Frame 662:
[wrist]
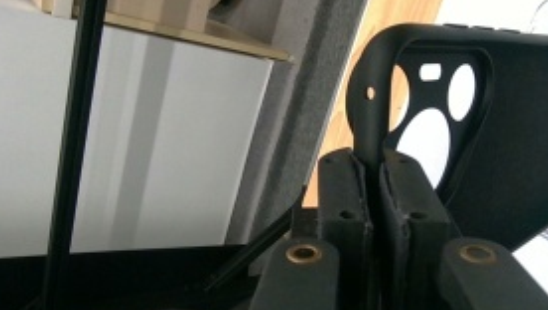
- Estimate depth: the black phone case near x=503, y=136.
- It's 13.7 cm away.
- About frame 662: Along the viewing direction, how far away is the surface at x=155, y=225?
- Approximately 148.2 cm.
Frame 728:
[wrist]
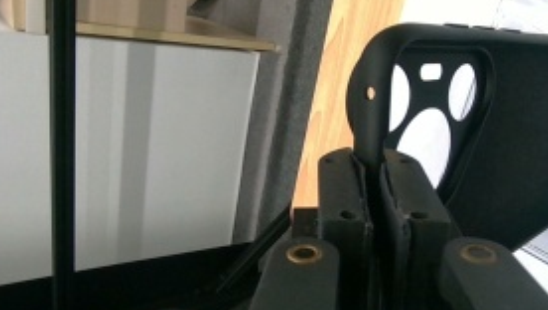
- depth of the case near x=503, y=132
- It's roughly 13.5 cm from the lens.
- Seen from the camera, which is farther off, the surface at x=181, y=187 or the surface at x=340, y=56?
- the surface at x=181, y=187
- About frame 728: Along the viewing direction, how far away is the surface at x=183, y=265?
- Approximately 126.5 cm.
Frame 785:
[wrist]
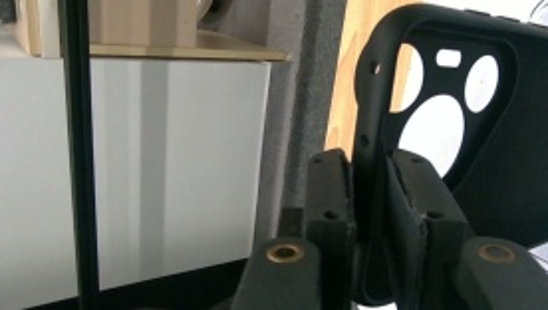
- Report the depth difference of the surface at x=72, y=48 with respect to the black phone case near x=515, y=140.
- Approximately 69.3 cm.
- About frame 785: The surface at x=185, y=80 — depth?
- The camera is 128.4 cm from the surface at x=185, y=80.
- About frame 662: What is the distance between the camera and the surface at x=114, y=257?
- Maybe 116.4 cm.
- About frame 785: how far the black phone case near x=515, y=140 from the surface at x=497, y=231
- Approximately 3.7 cm.
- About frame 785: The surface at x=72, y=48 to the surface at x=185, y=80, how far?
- The distance is about 46.3 cm.
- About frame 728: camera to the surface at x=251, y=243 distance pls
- Roughly 139.2 cm.
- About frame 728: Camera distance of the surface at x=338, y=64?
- Depth: 37.2 cm.
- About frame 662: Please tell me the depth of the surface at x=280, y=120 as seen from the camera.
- 151.2 cm, roughly.
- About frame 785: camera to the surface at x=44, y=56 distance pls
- Maybe 108.0 cm.
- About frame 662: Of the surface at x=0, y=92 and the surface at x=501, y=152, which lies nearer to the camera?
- The surface at x=501, y=152 is the nearer one.
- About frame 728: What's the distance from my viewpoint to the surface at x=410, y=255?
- The surface at x=410, y=255 sits about 7.5 cm away.
